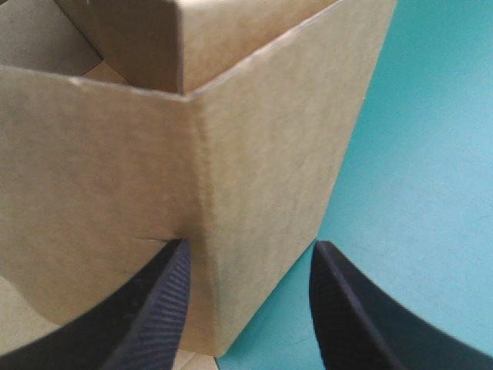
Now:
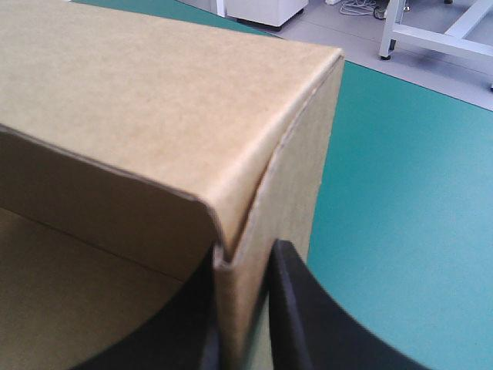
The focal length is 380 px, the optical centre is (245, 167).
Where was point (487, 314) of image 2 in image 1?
out of view
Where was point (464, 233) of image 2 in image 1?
[488, 59]
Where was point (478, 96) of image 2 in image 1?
out of view
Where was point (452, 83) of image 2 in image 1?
out of view
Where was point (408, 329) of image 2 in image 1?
[429, 130]
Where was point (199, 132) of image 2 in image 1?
out of view
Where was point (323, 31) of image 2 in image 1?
out of view
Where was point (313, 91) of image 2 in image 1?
out of view
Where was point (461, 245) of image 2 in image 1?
[484, 68]
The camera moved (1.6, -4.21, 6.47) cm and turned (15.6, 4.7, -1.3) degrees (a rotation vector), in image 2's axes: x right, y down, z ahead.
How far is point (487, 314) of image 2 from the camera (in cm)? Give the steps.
Match in image 1: out of view, so can't triangulate
Depth ≈ 23.5 cm
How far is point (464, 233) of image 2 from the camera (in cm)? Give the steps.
Match in image 1: (488, 59)
Lens distortion: small
Corrected for the turn = (488, 59) rotated by (-15.6, -4.7, 1.3) degrees = (440, 172)
Parallax in y = 172 − 233 = -61 px
Pixels from centre = 172 − 167 = 5 px
Depth = (focal length × move down − pixels from centre × move ahead) / parallax = (380 × (-4.21) − 5 × 6.47) / (-61) = (-1599.8 − 32.35) / (-61) = -1632.15 / (-61) = 26.8 cm
